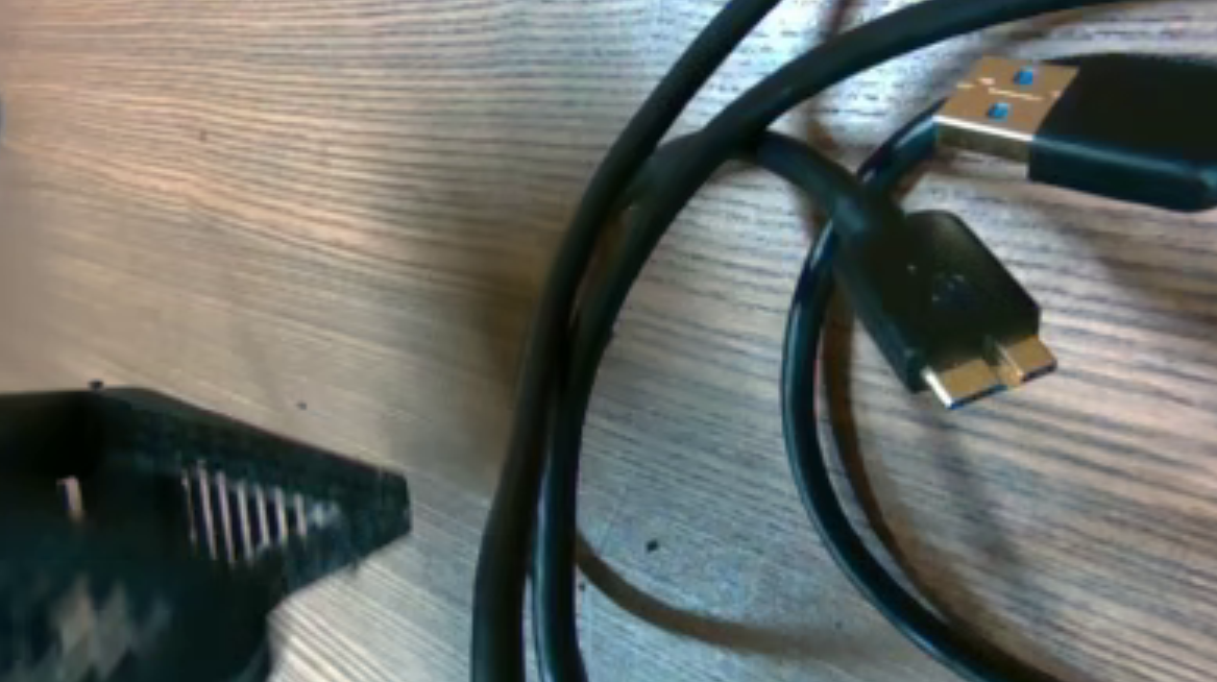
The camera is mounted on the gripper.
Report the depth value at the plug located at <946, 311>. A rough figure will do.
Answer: 5 inches
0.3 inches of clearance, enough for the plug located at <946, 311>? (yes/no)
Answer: no
